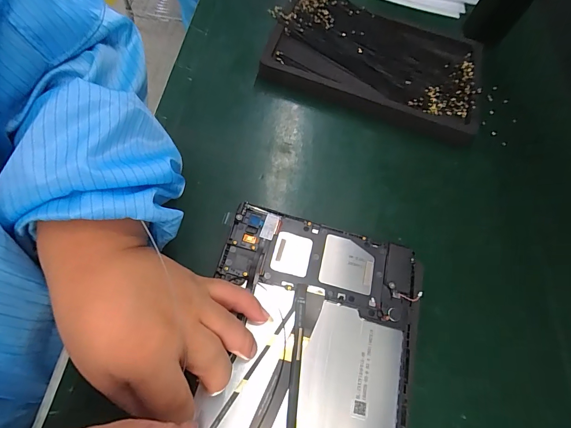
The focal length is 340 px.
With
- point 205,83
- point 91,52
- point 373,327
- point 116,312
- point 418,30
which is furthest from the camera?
point 418,30

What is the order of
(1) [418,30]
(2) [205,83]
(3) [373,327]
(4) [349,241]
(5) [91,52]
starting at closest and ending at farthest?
(5) [91,52] < (3) [373,327] < (4) [349,241] < (2) [205,83] < (1) [418,30]

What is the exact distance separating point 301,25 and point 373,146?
170 millimetres

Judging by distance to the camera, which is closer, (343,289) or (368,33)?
(343,289)

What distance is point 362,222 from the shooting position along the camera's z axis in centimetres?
32.2

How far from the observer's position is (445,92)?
37.2cm

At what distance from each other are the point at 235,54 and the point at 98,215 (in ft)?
0.886

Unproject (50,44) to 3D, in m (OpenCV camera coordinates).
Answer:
(-0.134, -0.097, 0.194)

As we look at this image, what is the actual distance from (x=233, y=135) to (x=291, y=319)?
190 mm

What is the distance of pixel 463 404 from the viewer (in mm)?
262

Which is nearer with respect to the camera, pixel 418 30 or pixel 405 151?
pixel 405 151

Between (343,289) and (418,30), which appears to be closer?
(343,289)

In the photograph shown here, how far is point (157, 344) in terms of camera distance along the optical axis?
0.184 m

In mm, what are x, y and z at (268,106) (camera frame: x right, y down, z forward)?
(-18, -115, 362)

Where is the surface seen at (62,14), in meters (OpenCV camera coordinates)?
(-0.128, -0.114, 0.193)

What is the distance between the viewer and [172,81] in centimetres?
36.3

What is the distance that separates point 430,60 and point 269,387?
0.380 meters

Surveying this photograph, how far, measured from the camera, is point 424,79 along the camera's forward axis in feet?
1.240

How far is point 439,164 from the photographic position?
355mm

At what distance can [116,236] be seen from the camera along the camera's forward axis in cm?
20.4

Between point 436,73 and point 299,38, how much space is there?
161 mm

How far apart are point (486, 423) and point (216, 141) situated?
12.82 inches

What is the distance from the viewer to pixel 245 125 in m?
0.351
